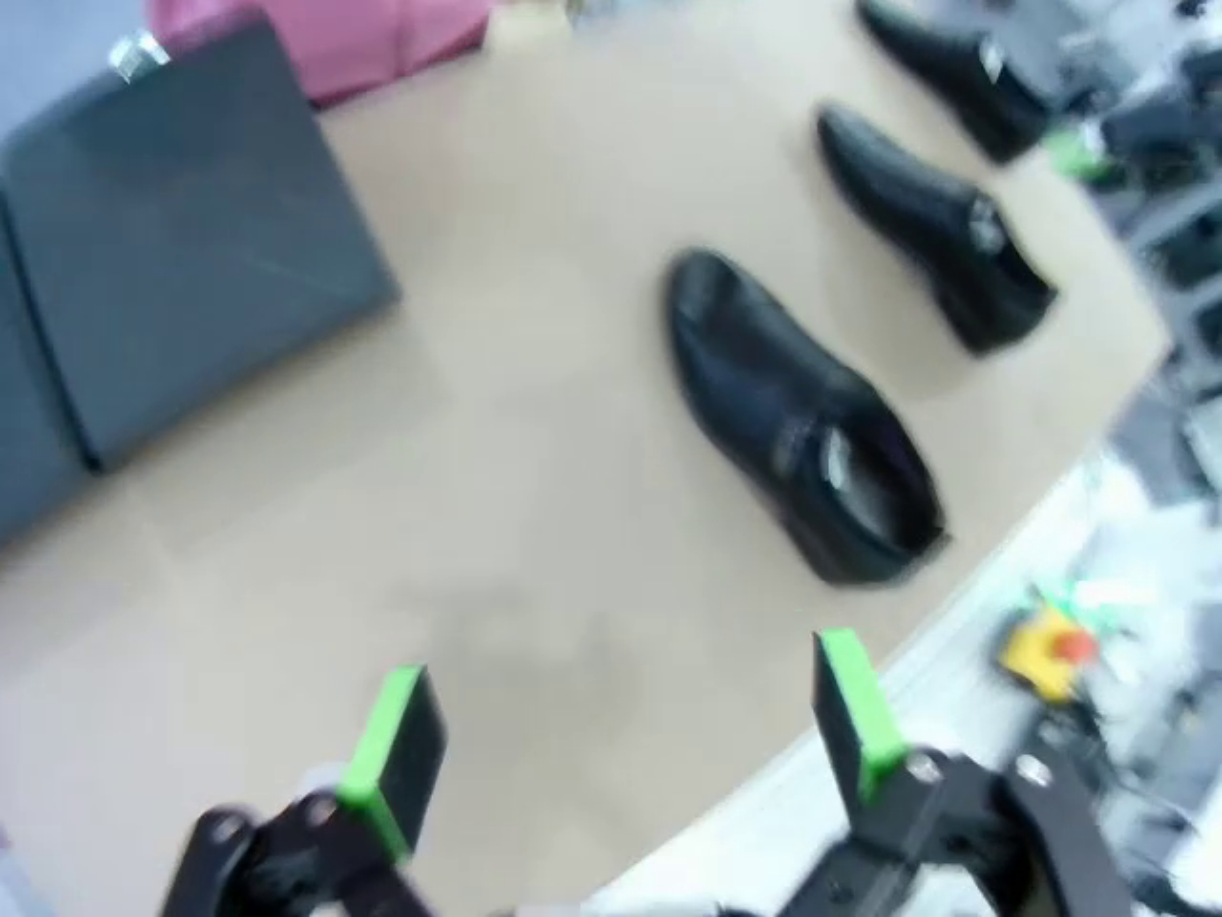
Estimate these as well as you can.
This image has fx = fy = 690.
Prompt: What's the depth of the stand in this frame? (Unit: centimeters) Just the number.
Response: 34.3

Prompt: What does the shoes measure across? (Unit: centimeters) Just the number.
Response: 9.4

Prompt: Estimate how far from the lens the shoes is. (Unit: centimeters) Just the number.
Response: 40.5

